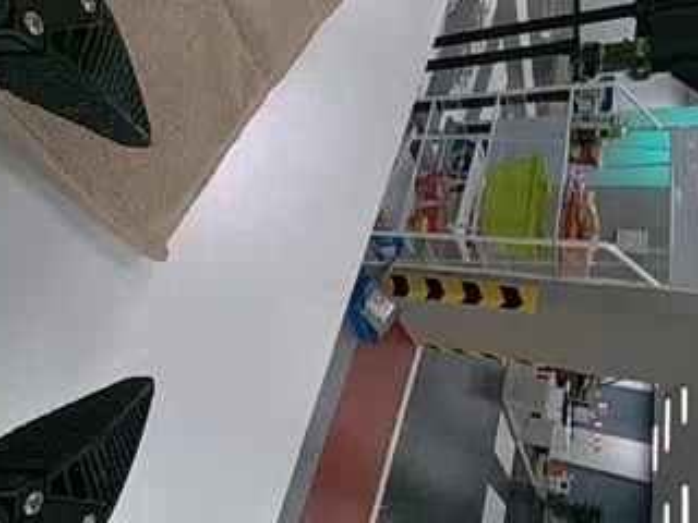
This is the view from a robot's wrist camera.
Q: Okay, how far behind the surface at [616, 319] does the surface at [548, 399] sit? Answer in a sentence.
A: Compared with the surface at [616, 319], the surface at [548, 399] is farther from the lens by 4.77m.
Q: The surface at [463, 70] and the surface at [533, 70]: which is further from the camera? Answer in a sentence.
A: Between the surface at [463, 70] and the surface at [533, 70], the more distant from the lens is the surface at [533, 70].
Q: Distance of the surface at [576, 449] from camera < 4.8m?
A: No
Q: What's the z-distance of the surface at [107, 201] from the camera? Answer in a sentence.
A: The estimated depth of the surface at [107, 201] from the camera is 0.28m.
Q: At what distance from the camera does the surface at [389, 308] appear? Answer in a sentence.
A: The camera sees the surface at [389, 308] at a depth of 2.38m.
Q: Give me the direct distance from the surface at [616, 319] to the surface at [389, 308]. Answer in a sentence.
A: As the crow flies, the surface at [616, 319] to the surface at [389, 308] is 1.02m.
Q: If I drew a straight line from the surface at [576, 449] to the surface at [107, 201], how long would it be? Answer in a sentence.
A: The vector from the surface at [576, 449] to the surface at [107, 201] has a length of 12.74m.
